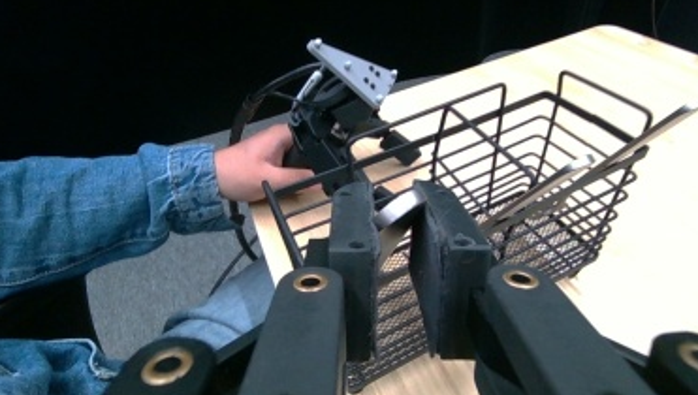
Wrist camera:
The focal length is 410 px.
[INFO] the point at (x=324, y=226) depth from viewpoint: 38.3 cm.
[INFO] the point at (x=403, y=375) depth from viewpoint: 27.5 cm.
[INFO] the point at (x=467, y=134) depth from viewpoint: 46.1 cm.
